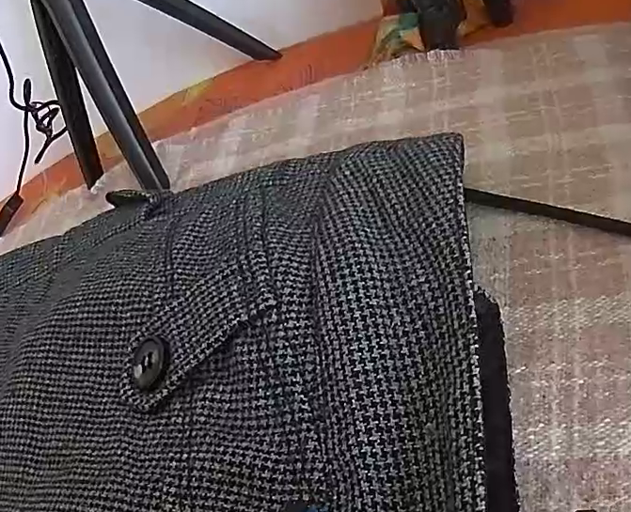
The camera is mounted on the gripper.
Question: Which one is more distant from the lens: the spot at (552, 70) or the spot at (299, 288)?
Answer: The spot at (552, 70).

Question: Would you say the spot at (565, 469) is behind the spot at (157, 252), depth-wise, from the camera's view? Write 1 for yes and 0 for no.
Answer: 0

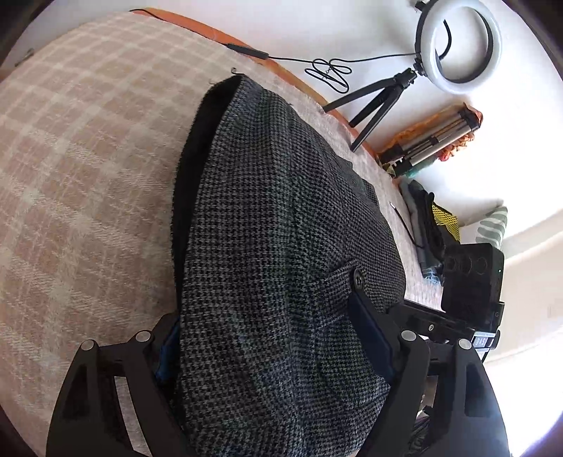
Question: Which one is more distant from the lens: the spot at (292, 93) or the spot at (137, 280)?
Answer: The spot at (292, 93).

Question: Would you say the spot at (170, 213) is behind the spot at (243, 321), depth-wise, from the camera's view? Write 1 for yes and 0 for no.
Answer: 1

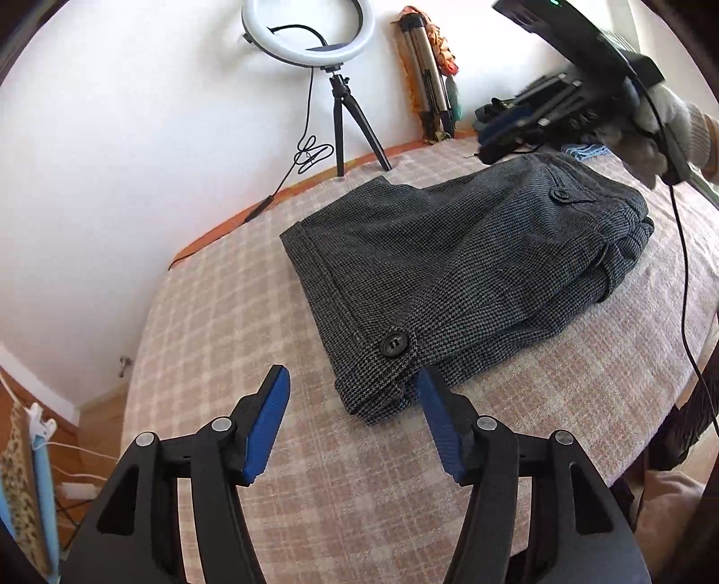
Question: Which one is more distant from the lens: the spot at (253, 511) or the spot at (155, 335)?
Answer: The spot at (155, 335).

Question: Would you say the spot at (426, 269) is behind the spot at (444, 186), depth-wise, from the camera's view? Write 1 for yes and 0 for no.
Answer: 0

